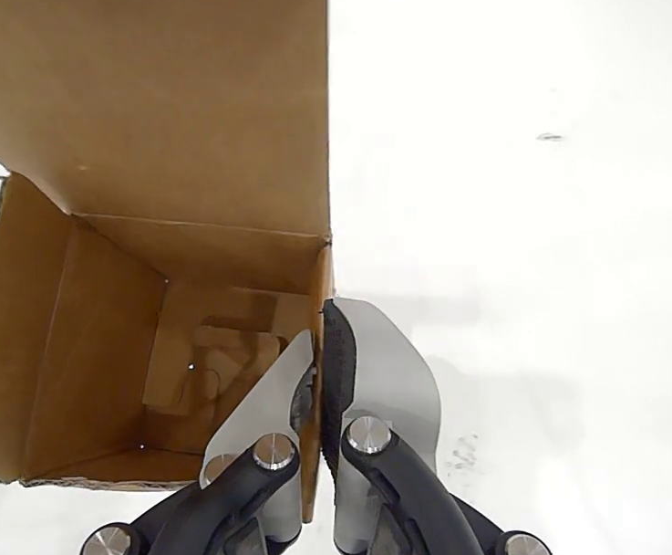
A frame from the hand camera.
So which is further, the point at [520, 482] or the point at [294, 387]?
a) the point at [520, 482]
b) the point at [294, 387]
a
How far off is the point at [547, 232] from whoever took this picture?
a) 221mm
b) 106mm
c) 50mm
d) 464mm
a
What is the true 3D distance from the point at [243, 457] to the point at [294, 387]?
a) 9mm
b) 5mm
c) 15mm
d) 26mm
d
